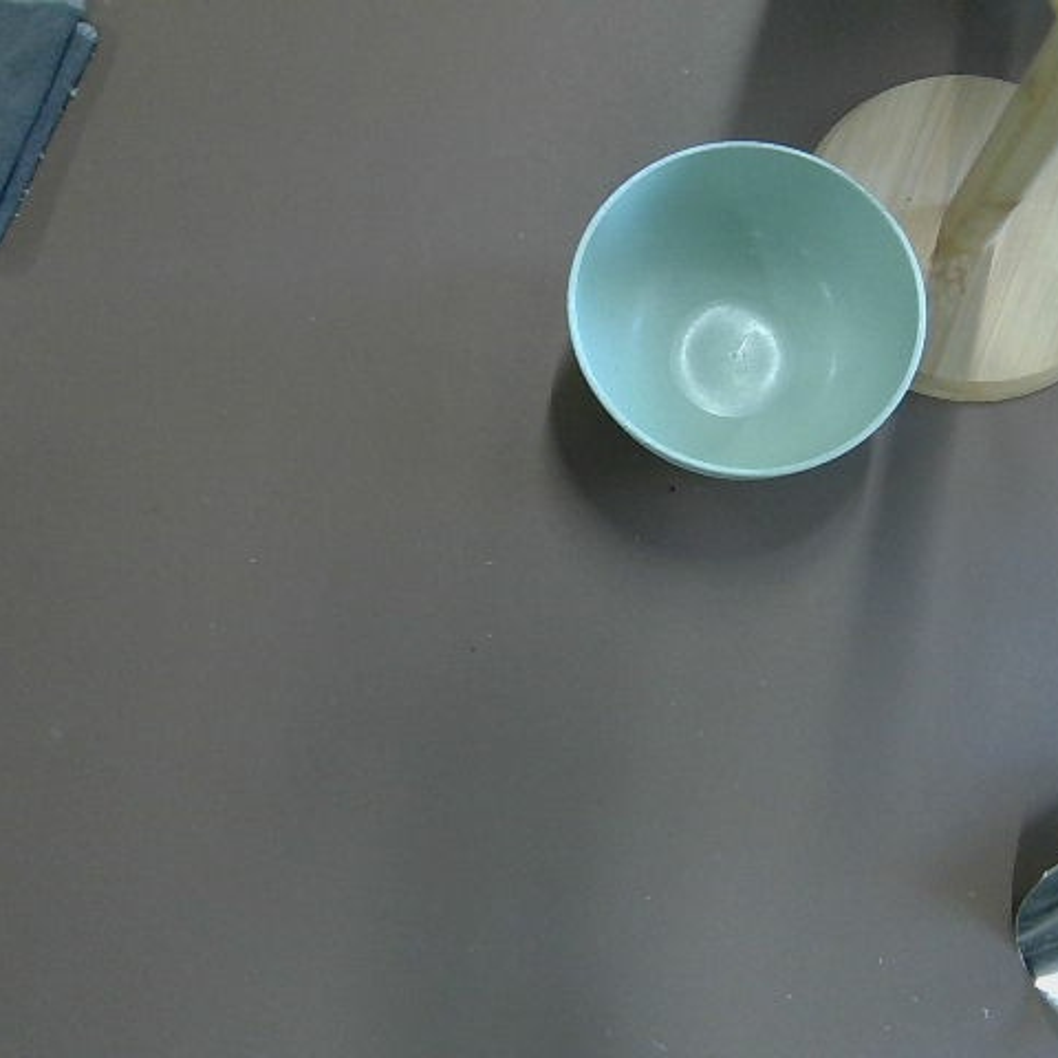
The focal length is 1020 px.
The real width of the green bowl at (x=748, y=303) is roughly 13.4 centimetres.
